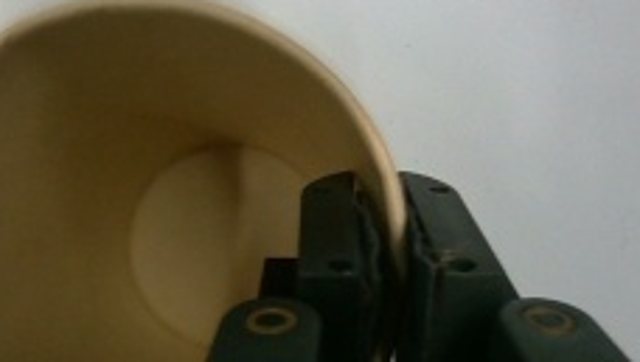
Along the camera's viewing axis, pixel (582,127) is 16.4 cm out.
The distance from the camera to pixel (517,217) is 16.3 cm.
Pixel (472,155) sits 16.5 cm from the camera.
From pixel (377,262) to pixel (517,217) it is 9.0 cm.
Pixel (543,270) appears at a camera distance of 16.1 cm.
From pixel (397,7) to pixel (472,155) it is 4.6 cm.
The nearer to the camera, of pixel (377,262) and pixel (397,7), is pixel (377,262).
